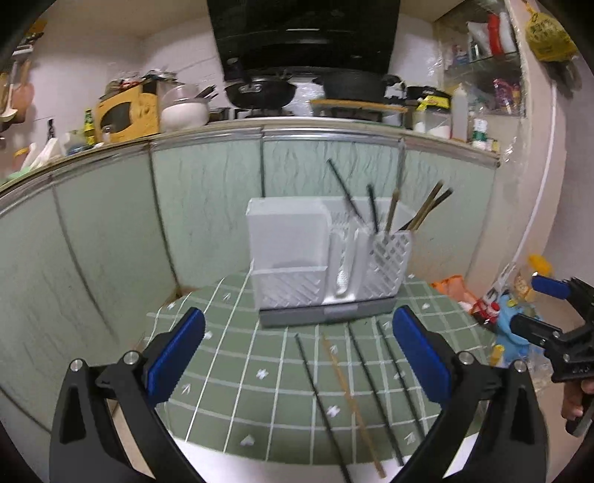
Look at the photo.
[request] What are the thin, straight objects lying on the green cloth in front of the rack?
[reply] They are chopsticks, some dark and one lighter brown.
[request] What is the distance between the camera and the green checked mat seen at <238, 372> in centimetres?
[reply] Approximately 27.2 centimetres
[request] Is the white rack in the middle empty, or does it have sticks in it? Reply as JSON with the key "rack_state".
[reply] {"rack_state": "has sticks in it"}
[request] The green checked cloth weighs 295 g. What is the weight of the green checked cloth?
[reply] 295 g
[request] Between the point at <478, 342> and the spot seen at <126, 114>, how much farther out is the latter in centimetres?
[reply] Approximately 44.4 centimetres
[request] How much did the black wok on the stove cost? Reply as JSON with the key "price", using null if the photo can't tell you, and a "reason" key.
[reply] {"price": null, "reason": "The photo does not show what the wok cost."}
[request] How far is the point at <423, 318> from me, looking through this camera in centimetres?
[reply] Approximately 35.7 centimetres
